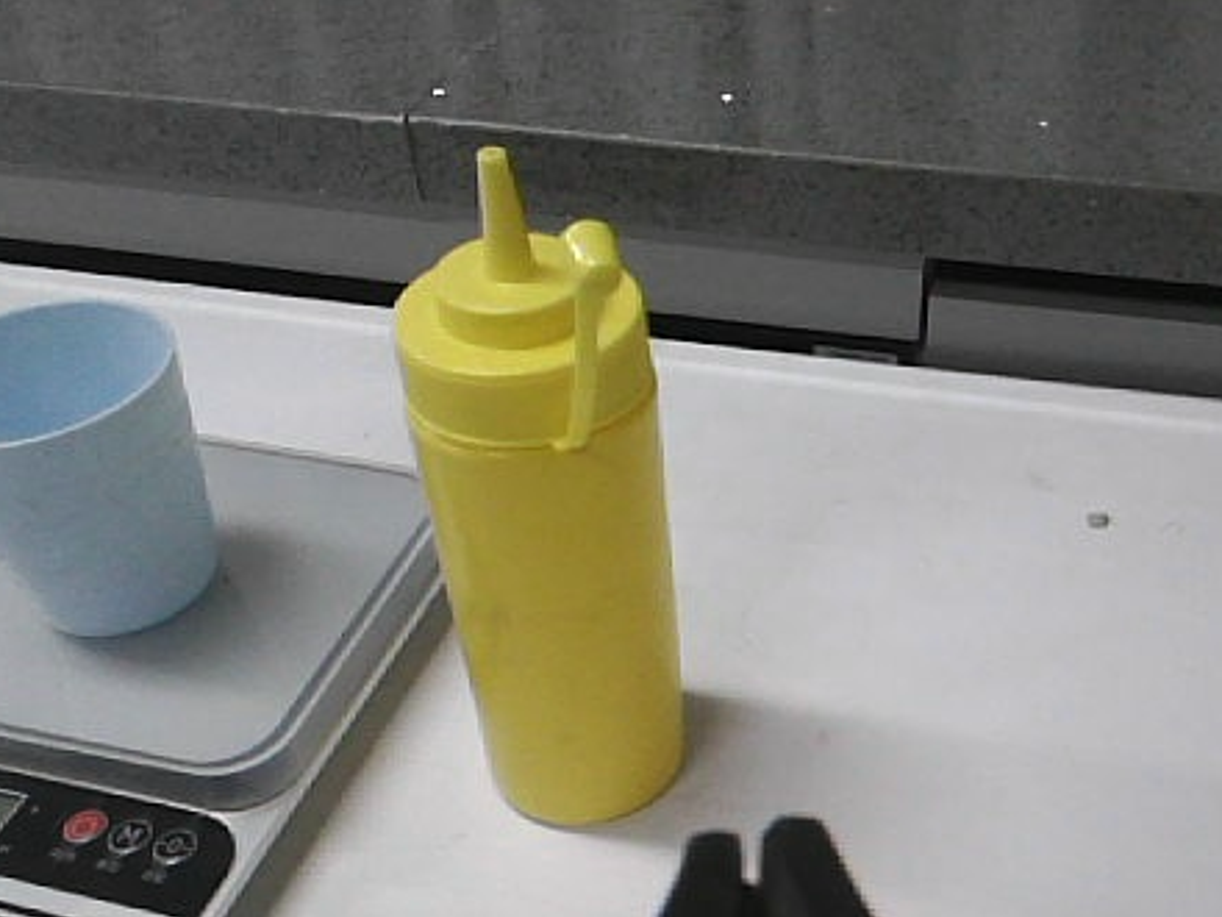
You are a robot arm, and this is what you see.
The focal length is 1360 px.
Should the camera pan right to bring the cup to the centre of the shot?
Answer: no
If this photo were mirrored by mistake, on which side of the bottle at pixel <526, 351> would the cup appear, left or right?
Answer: right
